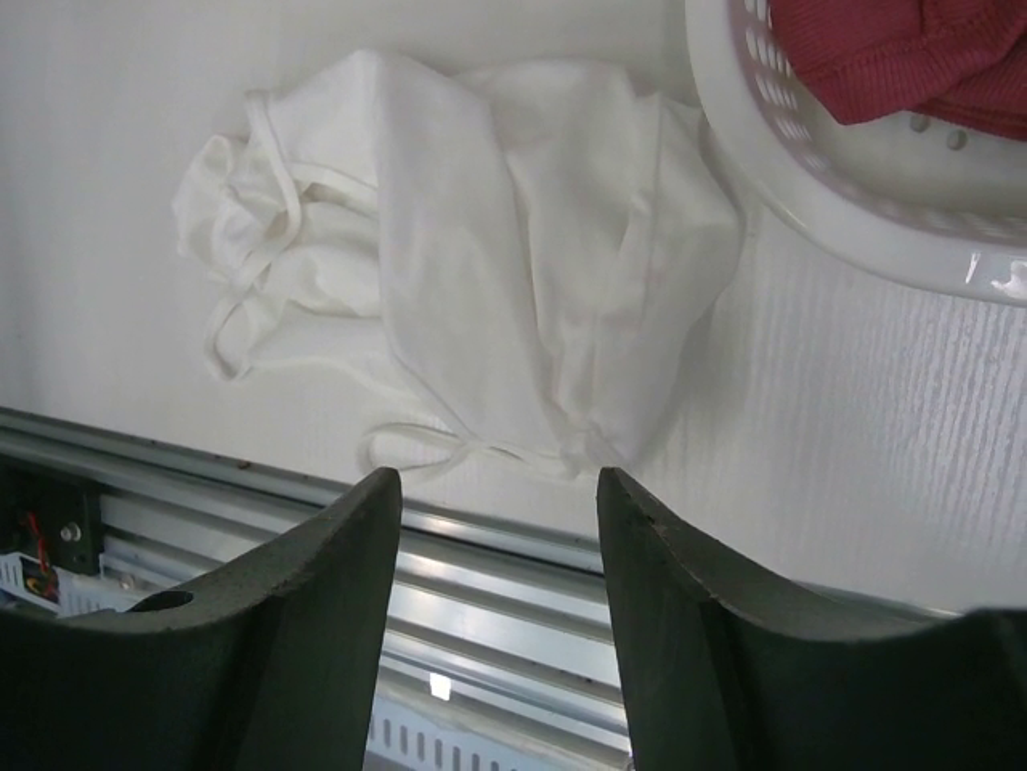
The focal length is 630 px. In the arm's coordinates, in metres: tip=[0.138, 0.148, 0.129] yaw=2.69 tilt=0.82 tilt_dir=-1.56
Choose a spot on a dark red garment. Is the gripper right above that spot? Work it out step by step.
Dark red garment: at (947, 60)
Where the gripper would land: (598, 417)
Offset right in the picture ≈ 0.092 m
Offset up in the picture ≈ 0.103 m
Picture right, in the arm's axes = (cos(yaw), sin(yaw)) = (cos(2.69), sin(2.69)) = (-0.900, 0.436)
Picture up, in the arm's axes = (-sin(yaw), cos(yaw)) = (-0.436, -0.900)
Move = offset right × picture right + offset up × picture up = 0.092 × (-0.900, 0.436) + 0.103 × (-0.436, -0.900) = (-0.128, -0.053) m
Goal = tip + move = (0.138, 0.148) + (-0.128, -0.053) = (0.010, 0.095) m
Length of the move = √((-0.128)² + (-0.053)²) = 0.139 m
Lined up (within 0.02 m)? 0.139 ≥ 0.02, so no
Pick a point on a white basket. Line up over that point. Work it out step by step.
White basket: at (896, 225)
Where the gripper would land: (598, 417)
Offset right in the picture ≈ 0.081 m
Offset up in the picture ≈ 0.058 m
Picture right, in the arm's axes = (cos(yaw), sin(yaw)) = (cos(2.69), sin(2.69)) = (-0.900, 0.436)
Picture up, in the arm's axes = (-sin(yaw), cos(yaw)) = (-0.436, -0.900)
Move = offset right × picture right + offset up × picture up = 0.081 × (-0.900, 0.436) + 0.058 × (-0.436, -0.900) = (-0.098, -0.017) m
Goal = tip + move = (0.138, 0.148) + (-0.098, -0.017) = (0.040, 0.131) m
Length of the move = √((-0.098)² + (-0.017)²) = 0.099 m
Lined up before moving (within 0.02 m)? 0.099 ≥ 0.02, so no
